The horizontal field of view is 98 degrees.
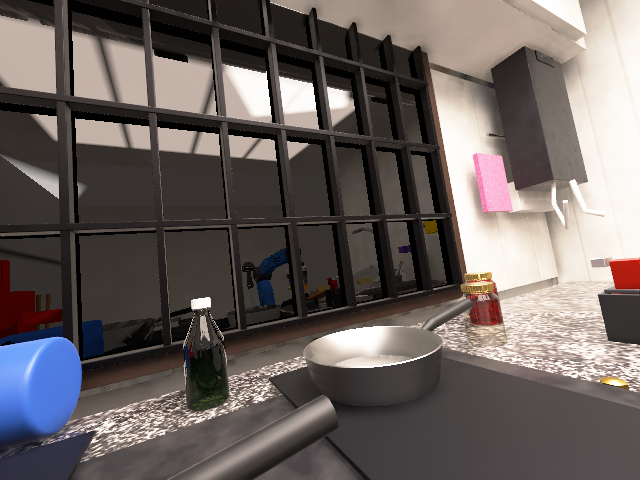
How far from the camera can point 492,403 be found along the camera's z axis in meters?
0.331

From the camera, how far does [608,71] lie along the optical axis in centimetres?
139.3

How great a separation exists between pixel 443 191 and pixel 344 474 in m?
1.101

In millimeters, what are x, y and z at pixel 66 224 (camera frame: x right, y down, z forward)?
(-531, -32, 582)

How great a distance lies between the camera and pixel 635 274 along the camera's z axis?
1.657 ft

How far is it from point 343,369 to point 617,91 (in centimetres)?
197.2

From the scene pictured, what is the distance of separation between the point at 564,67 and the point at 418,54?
0.992 meters

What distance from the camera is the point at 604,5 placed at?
1391 mm

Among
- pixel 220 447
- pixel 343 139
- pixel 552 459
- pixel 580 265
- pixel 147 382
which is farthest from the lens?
pixel 580 265

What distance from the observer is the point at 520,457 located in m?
0.242

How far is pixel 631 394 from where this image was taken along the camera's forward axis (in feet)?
1.068

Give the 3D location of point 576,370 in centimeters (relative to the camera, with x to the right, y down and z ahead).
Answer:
(39.9, 20.3, 43.3)

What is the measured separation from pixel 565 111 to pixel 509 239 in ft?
2.263

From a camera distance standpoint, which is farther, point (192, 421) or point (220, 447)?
point (192, 421)

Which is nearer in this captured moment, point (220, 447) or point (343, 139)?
point (220, 447)

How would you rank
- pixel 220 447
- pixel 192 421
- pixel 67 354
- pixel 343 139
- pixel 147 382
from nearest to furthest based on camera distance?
pixel 220 447 < pixel 192 421 < pixel 67 354 < pixel 147 382 < pixel 343 139

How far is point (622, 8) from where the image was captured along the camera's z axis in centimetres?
133.8

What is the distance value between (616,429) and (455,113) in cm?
147.6

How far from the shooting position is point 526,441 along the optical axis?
260 millimetres

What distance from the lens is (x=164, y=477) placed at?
0.285 metres

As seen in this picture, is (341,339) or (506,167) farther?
(506,167)

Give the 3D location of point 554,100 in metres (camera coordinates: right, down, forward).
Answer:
(1.147, -0.682, 1.361)

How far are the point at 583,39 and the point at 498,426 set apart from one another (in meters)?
1.976
